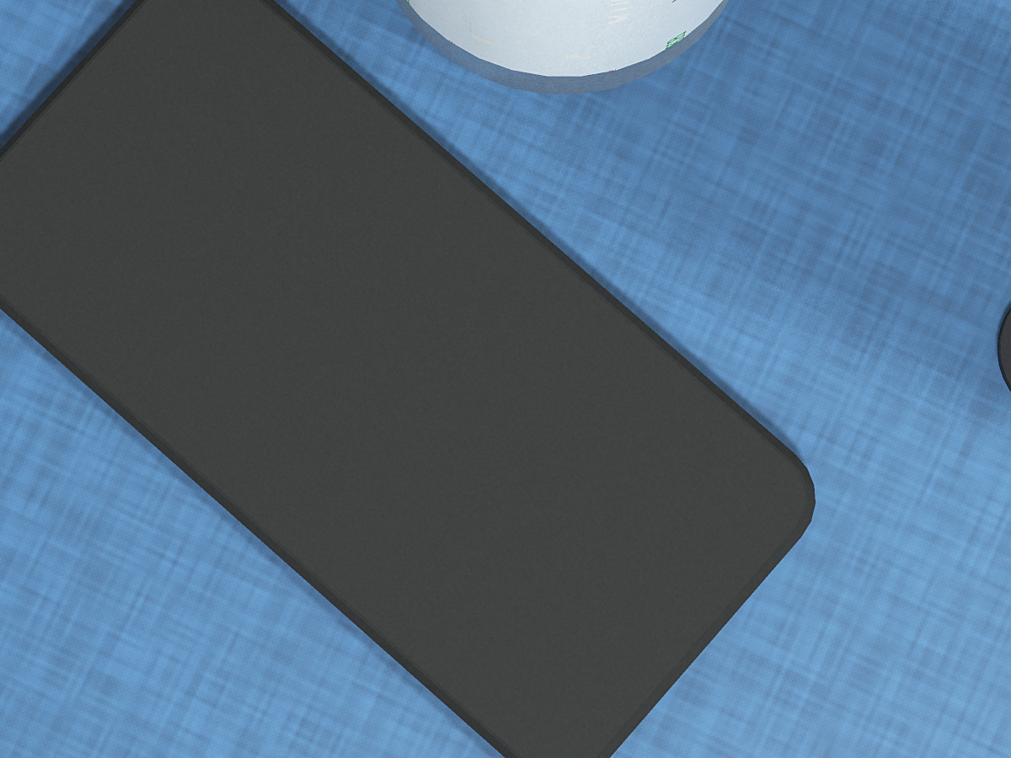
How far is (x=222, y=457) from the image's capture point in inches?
15.48

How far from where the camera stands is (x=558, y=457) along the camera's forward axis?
0.393 m

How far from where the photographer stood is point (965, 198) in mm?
405

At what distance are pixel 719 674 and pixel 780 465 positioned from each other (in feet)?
0.124

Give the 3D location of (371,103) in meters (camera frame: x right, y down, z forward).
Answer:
(-0.023, -0.048, 0.399)

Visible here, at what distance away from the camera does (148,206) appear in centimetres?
39.7

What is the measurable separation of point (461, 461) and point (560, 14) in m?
0.083

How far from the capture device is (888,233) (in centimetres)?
40.5

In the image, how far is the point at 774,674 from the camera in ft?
1.305

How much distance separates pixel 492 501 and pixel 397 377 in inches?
1.05

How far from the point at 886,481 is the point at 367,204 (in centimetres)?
10.2

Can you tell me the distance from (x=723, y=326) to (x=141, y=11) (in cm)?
11.5

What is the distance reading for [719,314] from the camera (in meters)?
0.404

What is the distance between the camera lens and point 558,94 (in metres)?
0.407

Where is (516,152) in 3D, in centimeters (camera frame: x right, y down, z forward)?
(0.2, -4.0, 40.6)

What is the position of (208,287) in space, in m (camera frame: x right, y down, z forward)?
(-0.051, -0.016, 0.396)

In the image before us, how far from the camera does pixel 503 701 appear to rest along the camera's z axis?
15.33 inches

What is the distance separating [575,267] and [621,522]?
0.045 metres
